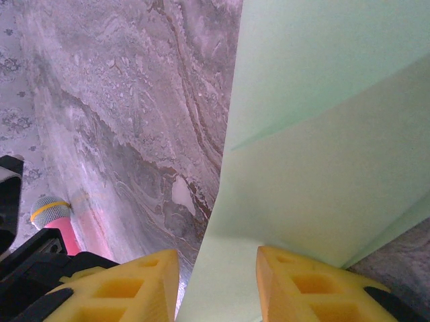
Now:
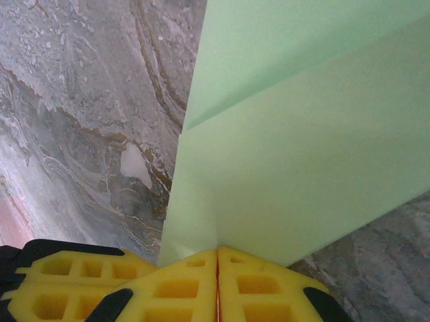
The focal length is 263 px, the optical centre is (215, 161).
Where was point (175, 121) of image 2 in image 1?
[212, 161]
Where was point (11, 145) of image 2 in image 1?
[94, 170]
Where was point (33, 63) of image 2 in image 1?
[111, 107]
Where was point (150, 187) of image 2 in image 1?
[194, 214]
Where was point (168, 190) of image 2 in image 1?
[208, 218]
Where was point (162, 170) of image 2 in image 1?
[203, 201]
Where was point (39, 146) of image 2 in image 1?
[113, 172]
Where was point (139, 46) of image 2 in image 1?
[184, 100]
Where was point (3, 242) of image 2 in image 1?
[86, 248]
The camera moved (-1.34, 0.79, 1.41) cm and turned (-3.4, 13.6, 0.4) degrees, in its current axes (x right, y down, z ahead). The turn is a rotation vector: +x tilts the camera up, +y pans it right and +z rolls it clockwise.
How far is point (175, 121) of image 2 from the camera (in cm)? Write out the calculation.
Same point in image 1: (212, 161)
Lens distortion: small
With the camera's turn undone = (212, 161) rotated by (3.4, -13.6, -0.4) degrees = (148, 145)
Shift in x = 148 − 175 = -27 px
Pixels from centre = 148 − 215 = -67 px
Depth = (focal length × move right − pixels from centre × move ahead) / shift = (263 × (-1.34) − (-67) × 1.41) / (-27) = (-352.42 − (-94.47)) / (-27) = -257.95 / (-27) = 9.6 cm
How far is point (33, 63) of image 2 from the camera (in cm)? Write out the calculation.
Same point in image 1: (111, 107)
Lens distortion: small
With the camera's turn undone = (111, 107) rotated by (3.4, -13.6, -0.4) degrees = (27, 83)
Shift in y = 83 − 63 = 20 px
Pixels from centre = 83 − 161 = -78 px
Depth = (focal length × move down − pixels from centre × move ahead) / shift = (263 × 0.79 − (-78) × 1.41) / 20 = (207.77 − (-109.98)) / 20 = 317.75 / 20 = 15.9 cm
